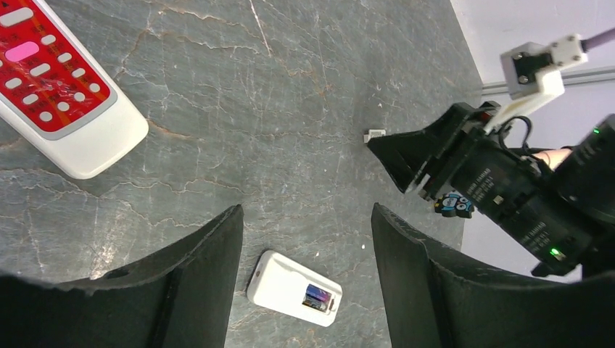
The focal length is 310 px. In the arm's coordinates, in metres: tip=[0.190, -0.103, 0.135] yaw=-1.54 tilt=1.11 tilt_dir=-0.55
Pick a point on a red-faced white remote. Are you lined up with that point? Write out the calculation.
Red-faced white remote: at (67, 108)
Where the gripper would land if lowered straight down: (180, 197)
Error right in the picture: about -0.071 m
Error up in the picture: about 0.055 m
Picture right, in the arm's axes = (cos(yaw), sin(yaw)) = (cos(-1.54), sin(-1.54)) = (0.031, -1.000)
Picture up, in the arm's axes = (-sin(yaw), cos(yaw)) = (1.000, 0.031)
Move = error right * picture right + error up * picture up = -0.071 * (0.031, -1.000) + 0.055 * (1.000, 0.031) = (0.053, 0.073) m
Goal = tip + move = (0.190, -0.103) + (0.053, 0.073) = (0.243, -0.030) m
Length of the move = sqrt(0.053^2 + 0.073^2) = 0.090 m
Lined up (within 0.02 m)? 0.090 >= 0.02, so no
